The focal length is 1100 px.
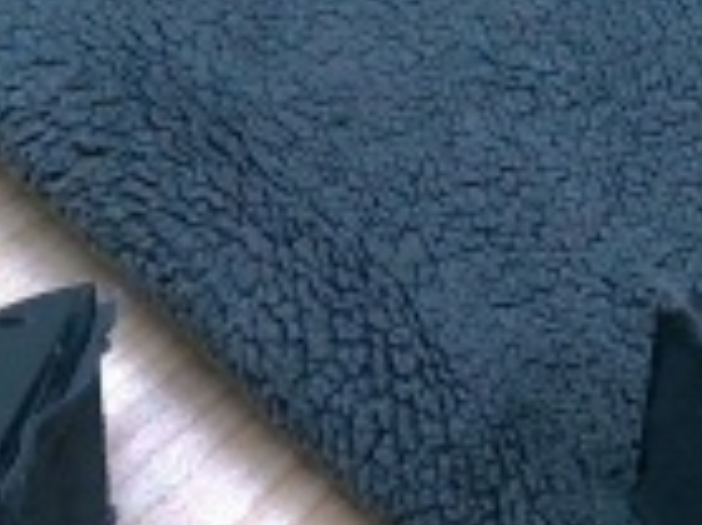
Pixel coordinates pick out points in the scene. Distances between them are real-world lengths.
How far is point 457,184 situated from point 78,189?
4.4cm

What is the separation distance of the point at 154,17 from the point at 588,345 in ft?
0.224

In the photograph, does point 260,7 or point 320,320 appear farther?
point 260,7

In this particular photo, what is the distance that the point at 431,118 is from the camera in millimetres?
136

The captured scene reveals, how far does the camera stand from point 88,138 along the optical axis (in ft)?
0.413

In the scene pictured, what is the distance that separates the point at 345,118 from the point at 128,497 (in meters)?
0.053

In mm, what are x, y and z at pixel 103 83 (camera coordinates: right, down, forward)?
(-30, -21, 131)

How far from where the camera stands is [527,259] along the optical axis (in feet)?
0.388

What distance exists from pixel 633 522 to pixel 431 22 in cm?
7.3

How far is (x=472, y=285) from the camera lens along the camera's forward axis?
12.3cm

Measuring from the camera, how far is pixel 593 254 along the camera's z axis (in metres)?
0.114

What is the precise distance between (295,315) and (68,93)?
0.039 metres

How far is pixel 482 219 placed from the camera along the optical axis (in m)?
0.129

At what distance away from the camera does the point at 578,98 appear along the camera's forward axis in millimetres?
142

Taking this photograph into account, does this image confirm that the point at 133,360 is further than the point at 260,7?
No

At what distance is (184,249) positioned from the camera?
120 mm

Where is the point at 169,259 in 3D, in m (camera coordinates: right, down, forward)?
(-0.020, 0.000, 0.119)

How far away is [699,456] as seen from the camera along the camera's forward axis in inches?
3.46

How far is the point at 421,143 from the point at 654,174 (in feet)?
0.088

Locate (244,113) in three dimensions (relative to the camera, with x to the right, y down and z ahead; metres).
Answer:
(-0.013, -0.018, 0.132)
